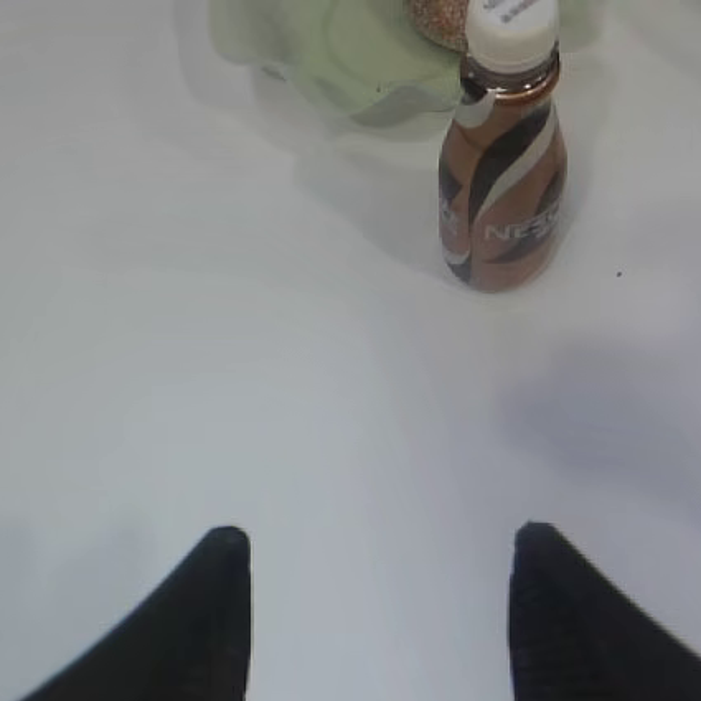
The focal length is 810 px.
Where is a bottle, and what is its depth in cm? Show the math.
Position in the image: (503, 160)
Edges: (442, 145), (563, 145)
Span in pixels = 563 − 442 = 121 px
True span ≈ 4.9 cm
Depth = focal length × true span / span in pixels = 810 × 4.9 / 121 = 32.8 cm
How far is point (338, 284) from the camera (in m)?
0.434
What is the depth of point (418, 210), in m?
0.446
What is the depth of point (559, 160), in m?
0.343
